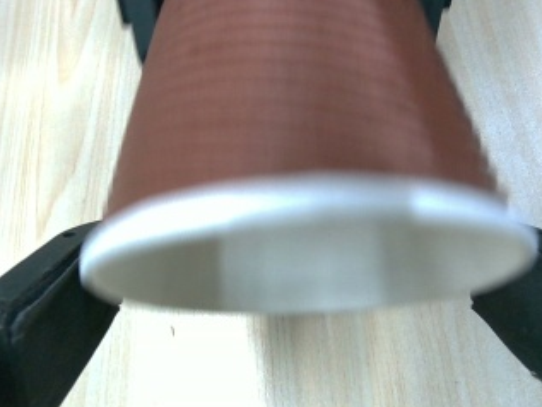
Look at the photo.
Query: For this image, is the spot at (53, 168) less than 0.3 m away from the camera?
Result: yep
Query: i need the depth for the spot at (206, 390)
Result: Looks like 15.1 cm.
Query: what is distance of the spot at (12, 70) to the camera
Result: About 21.2 cm from the camera.
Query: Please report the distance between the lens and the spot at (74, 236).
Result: Roughly 7.9 cm.
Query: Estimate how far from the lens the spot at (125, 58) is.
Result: About 20.2 cm.
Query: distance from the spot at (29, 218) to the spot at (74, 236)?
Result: approx 13.3 cm
